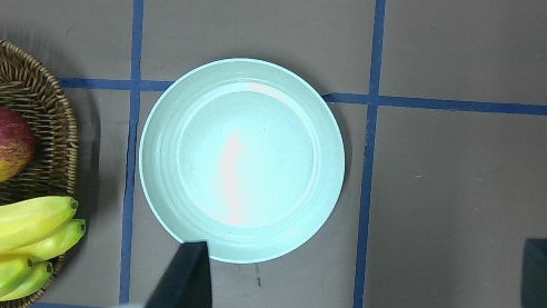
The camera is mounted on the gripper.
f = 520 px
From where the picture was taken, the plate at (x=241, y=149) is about 0.519 m away.
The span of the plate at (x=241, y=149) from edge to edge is 0.199 m.
